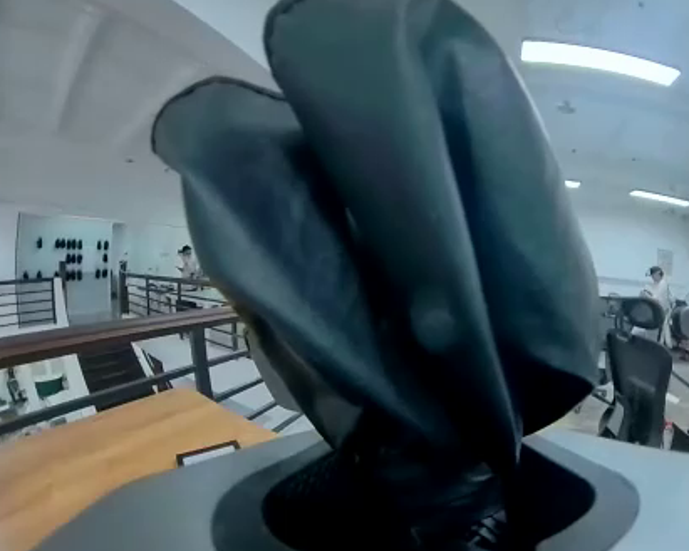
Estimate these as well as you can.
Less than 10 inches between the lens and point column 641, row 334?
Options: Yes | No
No
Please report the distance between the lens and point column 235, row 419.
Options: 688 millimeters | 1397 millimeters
688 millimeters
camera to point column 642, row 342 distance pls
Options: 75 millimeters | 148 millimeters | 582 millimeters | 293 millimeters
582 millimeters
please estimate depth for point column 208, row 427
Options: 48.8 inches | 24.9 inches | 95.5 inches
24.9 inches
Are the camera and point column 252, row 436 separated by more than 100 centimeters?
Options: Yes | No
No
